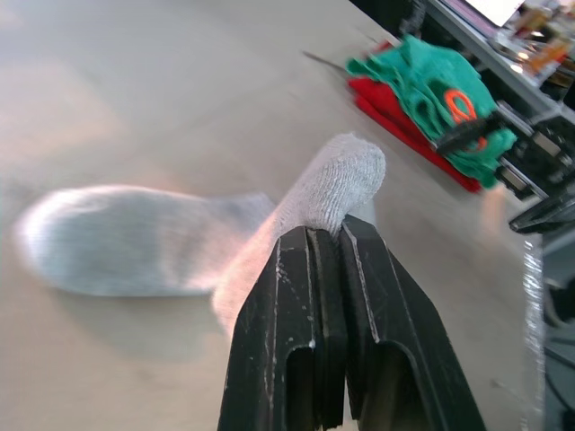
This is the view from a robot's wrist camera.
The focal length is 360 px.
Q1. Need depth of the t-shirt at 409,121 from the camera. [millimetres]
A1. 420 mm.

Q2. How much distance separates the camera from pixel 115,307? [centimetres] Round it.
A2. 18 cm.

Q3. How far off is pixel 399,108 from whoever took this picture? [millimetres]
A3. 423 mm.

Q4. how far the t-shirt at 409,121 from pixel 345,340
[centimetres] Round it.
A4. 41 cm.

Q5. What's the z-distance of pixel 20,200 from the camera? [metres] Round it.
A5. 0.20 m.

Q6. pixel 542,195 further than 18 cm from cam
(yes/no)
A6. Yes.

